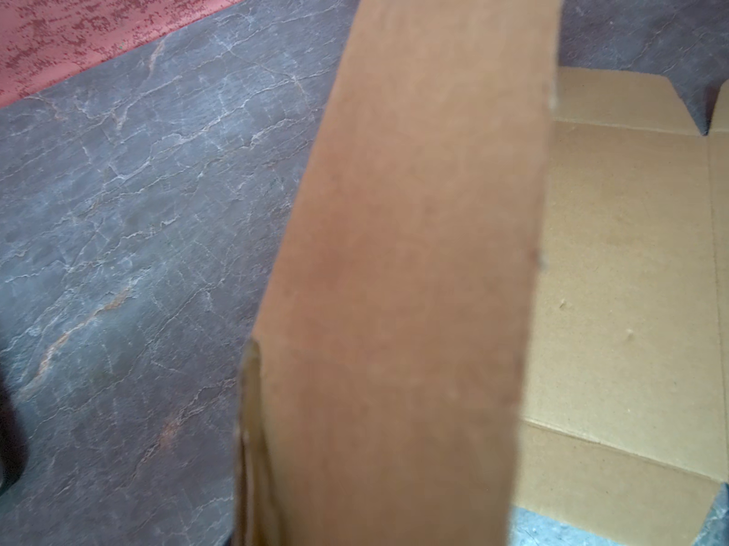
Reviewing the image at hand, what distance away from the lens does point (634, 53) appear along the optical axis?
0.805 feet

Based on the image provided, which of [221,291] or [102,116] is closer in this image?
[221,291]

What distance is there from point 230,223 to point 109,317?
0.357 feet

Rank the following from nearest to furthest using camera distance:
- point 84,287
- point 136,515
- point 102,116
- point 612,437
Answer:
point 612,437 → point 136,515 → point 84,287 → point 102,116

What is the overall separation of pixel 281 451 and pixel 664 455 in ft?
0.449

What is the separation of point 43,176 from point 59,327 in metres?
0.144

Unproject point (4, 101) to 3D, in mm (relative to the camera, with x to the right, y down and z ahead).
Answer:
(-398, -178, 300)

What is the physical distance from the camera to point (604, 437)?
12.3 cm

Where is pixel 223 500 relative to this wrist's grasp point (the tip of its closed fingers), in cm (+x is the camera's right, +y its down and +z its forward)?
(-7.1, 7.2, 7.6)

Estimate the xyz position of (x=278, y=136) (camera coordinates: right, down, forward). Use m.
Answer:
(-0.071, -0.104, 0.245)

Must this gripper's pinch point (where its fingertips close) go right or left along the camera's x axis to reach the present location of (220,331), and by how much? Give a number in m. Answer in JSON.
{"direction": "left", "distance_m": 0.087}

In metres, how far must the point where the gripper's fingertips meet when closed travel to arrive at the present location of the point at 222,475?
0.125

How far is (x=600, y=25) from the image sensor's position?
10.06 inches

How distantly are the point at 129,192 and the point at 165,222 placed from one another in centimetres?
4.9

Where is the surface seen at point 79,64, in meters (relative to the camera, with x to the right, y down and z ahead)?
(-0.315, -0.216, 0.307)

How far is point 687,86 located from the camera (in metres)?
0.234

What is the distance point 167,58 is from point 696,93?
0.429 m

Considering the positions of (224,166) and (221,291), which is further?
(224,166)

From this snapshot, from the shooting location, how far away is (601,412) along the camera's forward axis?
0.126 meters

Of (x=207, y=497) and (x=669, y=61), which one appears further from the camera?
(x=669, y=61)

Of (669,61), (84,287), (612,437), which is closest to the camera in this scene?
(612,437)

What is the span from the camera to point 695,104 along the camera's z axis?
230mm

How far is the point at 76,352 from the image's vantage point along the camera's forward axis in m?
0.201

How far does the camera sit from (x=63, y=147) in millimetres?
260

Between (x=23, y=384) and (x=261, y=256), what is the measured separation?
0.191 metres

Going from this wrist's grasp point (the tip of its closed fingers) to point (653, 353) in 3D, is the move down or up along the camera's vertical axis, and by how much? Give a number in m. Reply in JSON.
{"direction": "up", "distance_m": 0.021}

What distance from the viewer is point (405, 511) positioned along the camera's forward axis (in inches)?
2.58
